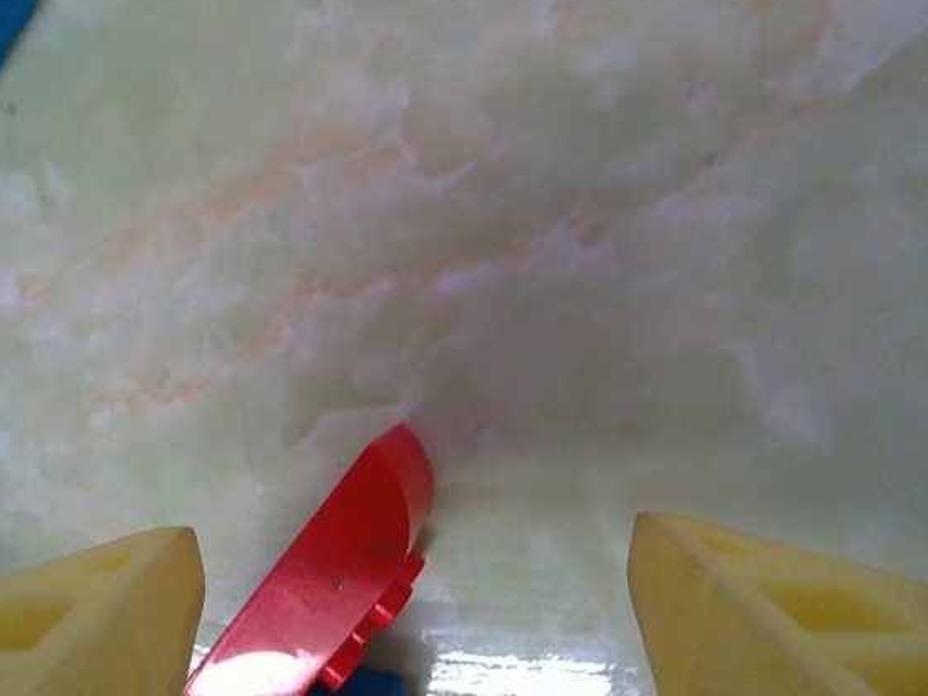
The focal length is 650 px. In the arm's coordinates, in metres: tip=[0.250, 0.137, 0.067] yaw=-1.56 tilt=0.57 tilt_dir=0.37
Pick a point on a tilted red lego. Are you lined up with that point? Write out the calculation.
Tilted red lego: at (322, 571)
Spot straight below the gripper: (467, 478)
Gap right in the image ≈ -0.023 m
Gap up in the image ≈ -0.012 m
Image right, in the arm's axes = (cos(yaw), sin(yaw)) = (cos(-1.56), sin(-1.56)) = (0.011, -1.000)
Image up, in the arm's axes = (-sin(yaw), cos(yaw)) = (1.000, 0.011)
Move = gap right × image right + gap up × image up = -0.023 × (0.011, -1.000) + (-0.012) × (1.000, 0.011) = (-0.012, 0.023) m
New position = tip + move = (0.250, 0.137) + (-0.012, 0.023) = (0.238, 0.160) m
Distance to move = √((-0.012)² + 0.023²) = 0.026 m
Lined up (within 0.02 m)? 0.026 ≥ 0.02, so no
